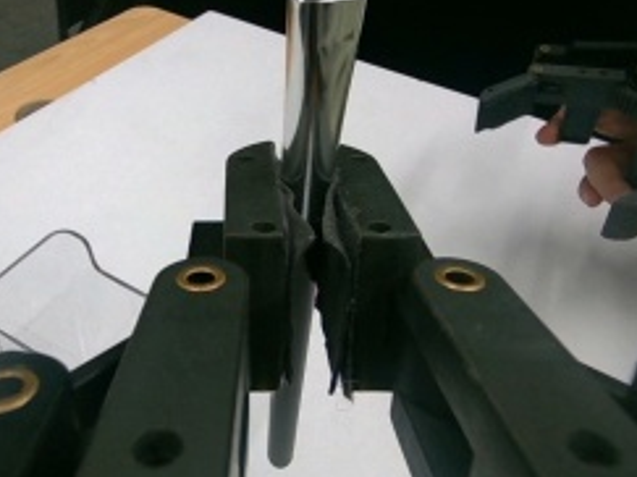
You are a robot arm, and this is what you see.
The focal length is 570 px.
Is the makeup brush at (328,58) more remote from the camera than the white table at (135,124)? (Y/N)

N

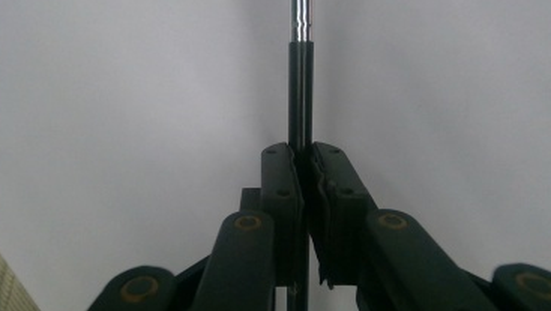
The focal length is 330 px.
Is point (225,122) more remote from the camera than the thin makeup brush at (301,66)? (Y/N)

Y

